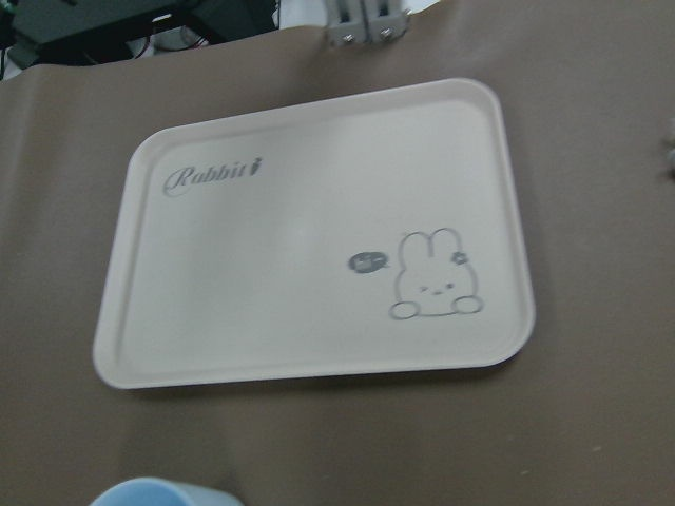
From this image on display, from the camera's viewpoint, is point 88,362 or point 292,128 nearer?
point 88,362

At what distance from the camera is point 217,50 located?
1.542ft

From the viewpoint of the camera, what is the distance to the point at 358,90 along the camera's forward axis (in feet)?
1.35

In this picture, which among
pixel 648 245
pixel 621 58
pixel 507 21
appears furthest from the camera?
pixel 507 21

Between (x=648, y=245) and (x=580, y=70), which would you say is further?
(x=580, y=70)

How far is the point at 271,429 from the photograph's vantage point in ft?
1.05

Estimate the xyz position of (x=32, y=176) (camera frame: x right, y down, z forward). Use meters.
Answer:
(-0.289, -0.070, 0.459)

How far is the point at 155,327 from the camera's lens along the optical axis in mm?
367

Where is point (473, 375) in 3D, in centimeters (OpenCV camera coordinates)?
(8.4, 7.8, 30.4)

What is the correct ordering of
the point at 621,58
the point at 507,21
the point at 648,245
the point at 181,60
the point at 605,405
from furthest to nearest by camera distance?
the point at 181,60 > the point at 507,21 > the point at 621,58 > the point at 648,245 > the point at 605,405

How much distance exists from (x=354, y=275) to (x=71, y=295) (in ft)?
0.77

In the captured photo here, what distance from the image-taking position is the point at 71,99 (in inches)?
19.27

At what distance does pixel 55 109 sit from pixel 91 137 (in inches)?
2.65

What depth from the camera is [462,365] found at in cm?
29.9

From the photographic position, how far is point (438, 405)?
30.2cm

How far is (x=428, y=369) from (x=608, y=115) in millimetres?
226

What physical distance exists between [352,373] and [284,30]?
327 mm

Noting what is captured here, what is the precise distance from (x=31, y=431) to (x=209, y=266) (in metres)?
0.18

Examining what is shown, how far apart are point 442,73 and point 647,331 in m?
0.24

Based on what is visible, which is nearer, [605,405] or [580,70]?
[605,405]

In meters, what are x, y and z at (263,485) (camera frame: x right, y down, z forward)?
(-0.048, 0.148, 0.307)

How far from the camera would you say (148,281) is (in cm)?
38.4

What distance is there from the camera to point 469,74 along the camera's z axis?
15.45 inches
